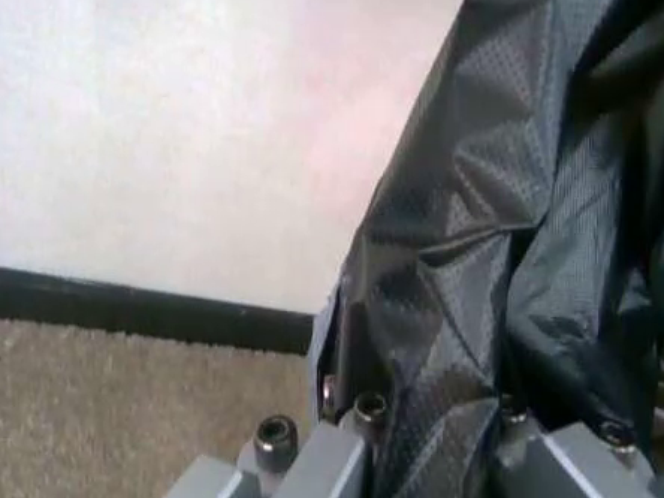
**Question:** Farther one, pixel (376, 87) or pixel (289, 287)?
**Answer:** Pixel (289, 287).

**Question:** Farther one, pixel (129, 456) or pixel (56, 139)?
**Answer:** Pixel (129, 456).

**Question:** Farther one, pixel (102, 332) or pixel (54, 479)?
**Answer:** Pixel (102, 332).

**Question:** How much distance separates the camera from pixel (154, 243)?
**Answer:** 0.428 m.

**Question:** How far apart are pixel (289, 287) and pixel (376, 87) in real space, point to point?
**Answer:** 0.198 m.

